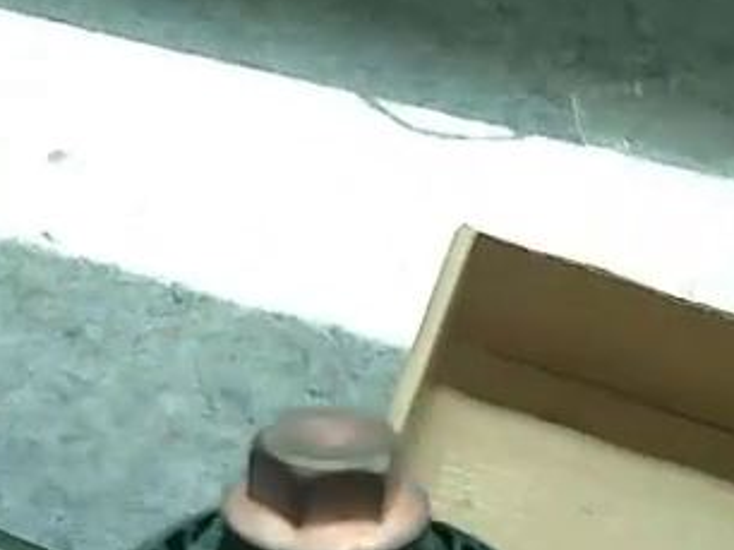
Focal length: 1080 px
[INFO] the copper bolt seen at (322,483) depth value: 10.5 cm
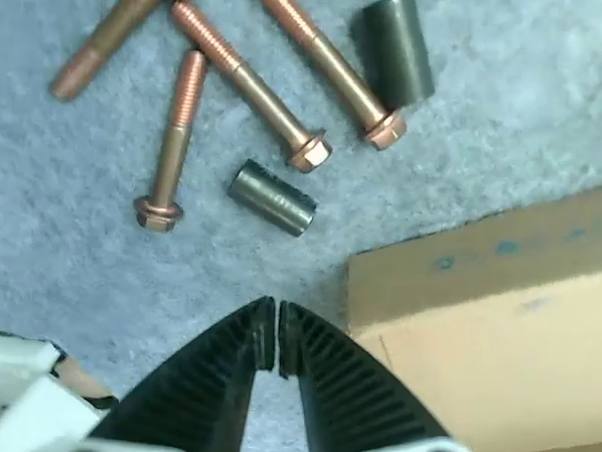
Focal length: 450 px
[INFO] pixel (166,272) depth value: 21.2 cm
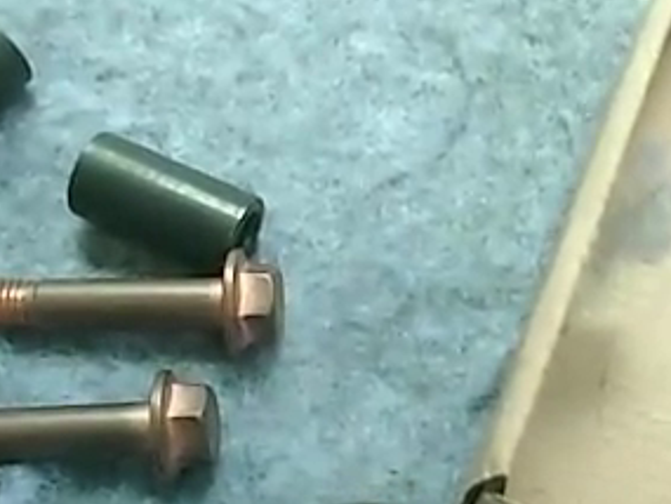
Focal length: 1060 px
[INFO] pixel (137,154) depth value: 21.0 cm
